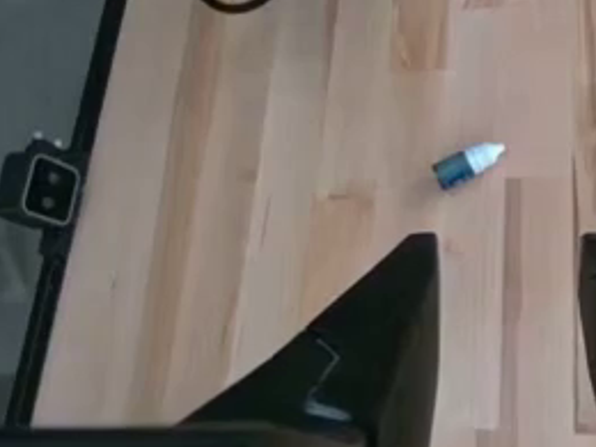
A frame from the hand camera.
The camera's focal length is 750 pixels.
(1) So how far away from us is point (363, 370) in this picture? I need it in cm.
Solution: 6.9
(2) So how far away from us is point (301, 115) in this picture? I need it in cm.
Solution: 54.6
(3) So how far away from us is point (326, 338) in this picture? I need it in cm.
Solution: 7.6
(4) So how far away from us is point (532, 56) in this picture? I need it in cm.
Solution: 48.8
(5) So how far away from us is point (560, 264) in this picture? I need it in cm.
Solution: 44.6
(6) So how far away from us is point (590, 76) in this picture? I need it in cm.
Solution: 46.7
